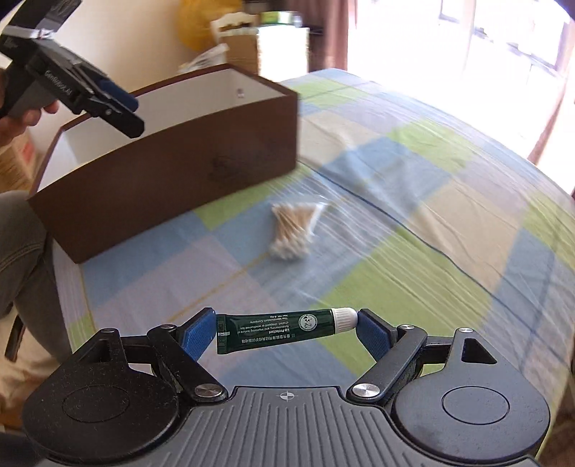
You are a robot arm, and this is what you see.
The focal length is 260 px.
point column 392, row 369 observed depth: 0.065 m.
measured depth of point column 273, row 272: 0.266 m.
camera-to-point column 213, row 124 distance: 0.258 m.
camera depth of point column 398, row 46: 1.331 m.
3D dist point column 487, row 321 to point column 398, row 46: 1.915 m.
